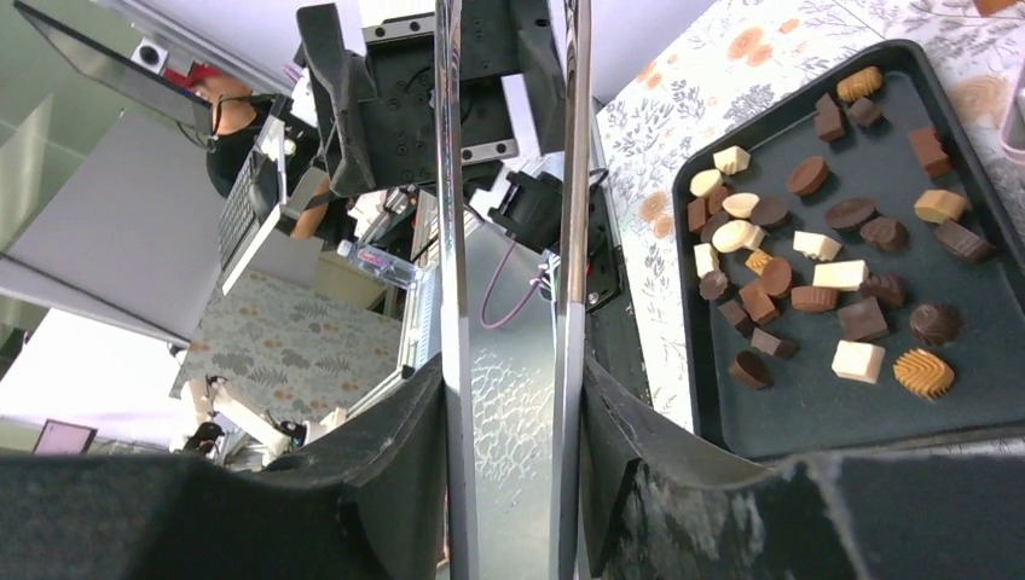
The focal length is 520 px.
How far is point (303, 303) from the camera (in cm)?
241.8
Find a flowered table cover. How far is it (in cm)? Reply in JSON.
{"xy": [759, 45], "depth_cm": 59.5}
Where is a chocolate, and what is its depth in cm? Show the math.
Position in the image: (937, 323)
Edge pixels: (936, 303), (936, 344)
Span in the image = 344 - 303 = 41 px
Real span ≈ 2.7 cm
Distance from the camera = focal length × real span / span in the image = 520 × 2.7 / 41 = 34.2 cm
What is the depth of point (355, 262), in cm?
110.7
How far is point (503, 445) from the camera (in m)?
0.681
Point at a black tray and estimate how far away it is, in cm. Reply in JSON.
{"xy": [820, 411], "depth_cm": 39.3}
